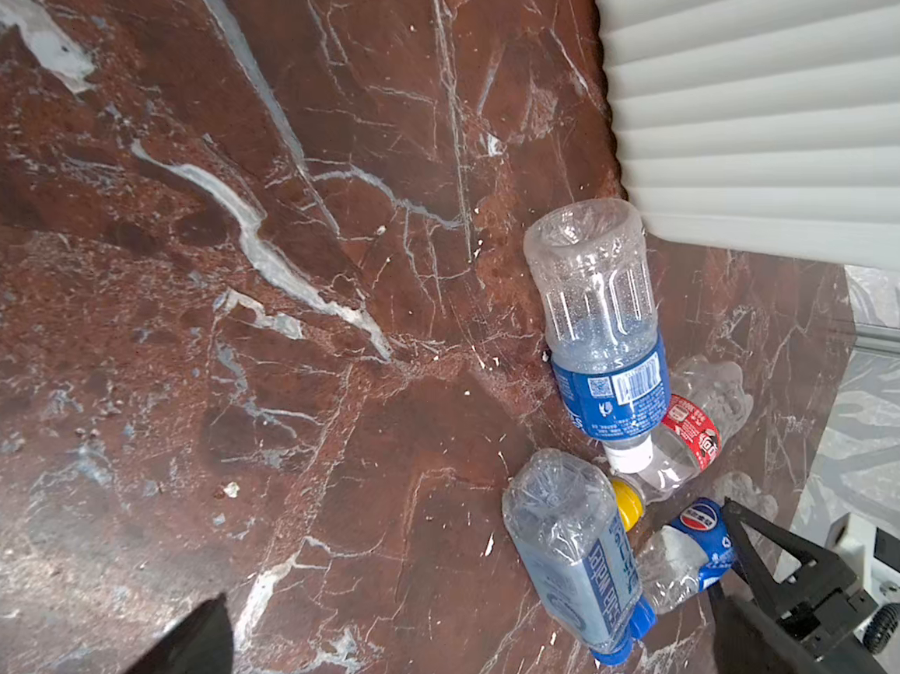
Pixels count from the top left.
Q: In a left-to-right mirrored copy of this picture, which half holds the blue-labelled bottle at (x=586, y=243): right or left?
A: left
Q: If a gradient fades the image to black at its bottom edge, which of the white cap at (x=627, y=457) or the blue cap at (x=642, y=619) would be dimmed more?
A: the blue cap
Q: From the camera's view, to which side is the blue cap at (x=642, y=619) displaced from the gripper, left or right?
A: right
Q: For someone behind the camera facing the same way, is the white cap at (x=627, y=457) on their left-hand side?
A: no
